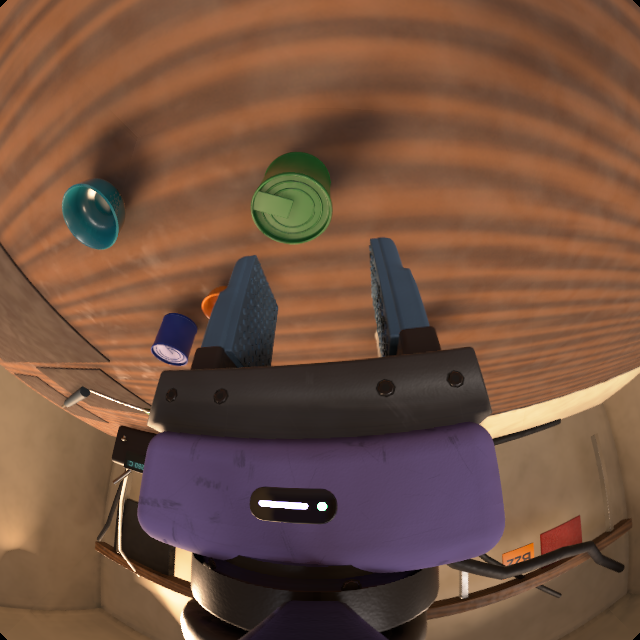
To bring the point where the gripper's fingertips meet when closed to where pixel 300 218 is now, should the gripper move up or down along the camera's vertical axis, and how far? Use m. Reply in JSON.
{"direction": "up", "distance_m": 0.045}

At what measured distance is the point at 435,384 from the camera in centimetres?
6.0

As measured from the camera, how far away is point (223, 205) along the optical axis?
203mm

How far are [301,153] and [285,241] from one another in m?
0.067

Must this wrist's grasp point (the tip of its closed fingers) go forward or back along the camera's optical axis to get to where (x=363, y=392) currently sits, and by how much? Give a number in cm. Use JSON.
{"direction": "back", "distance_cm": 6.7}

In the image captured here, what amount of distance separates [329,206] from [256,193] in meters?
0.046

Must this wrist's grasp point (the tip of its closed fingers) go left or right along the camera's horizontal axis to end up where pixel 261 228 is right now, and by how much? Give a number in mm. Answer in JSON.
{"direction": "left", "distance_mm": 38}

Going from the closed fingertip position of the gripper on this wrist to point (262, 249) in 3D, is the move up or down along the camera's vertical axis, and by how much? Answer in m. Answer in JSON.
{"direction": "up", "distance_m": 0.044}

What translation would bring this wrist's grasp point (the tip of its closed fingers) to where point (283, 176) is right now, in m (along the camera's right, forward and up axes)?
(-0.021, 0.014, 0.064)

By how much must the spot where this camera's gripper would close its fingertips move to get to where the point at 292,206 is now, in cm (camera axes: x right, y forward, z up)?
(-1.7, 3.0, 5.0)

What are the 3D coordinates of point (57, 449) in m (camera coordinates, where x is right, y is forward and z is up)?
(-2.227, 1.313, -1.099)

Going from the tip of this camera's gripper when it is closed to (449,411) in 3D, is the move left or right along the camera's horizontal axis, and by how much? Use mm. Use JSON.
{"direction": "right", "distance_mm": 31}

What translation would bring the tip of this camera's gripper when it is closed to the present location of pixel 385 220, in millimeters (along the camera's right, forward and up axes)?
(57, 86, 64)

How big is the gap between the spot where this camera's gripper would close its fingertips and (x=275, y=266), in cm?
13.8

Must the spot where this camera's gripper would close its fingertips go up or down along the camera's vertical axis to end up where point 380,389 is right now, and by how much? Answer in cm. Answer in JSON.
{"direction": "down", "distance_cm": 3.8}

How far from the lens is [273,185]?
0.147m

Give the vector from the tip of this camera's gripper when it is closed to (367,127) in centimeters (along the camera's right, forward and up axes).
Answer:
(3.4, 2.4, 11.4)

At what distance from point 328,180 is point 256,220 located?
0.059 metres

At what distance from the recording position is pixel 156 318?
32.2cm

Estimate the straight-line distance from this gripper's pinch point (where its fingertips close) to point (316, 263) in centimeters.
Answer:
12.9
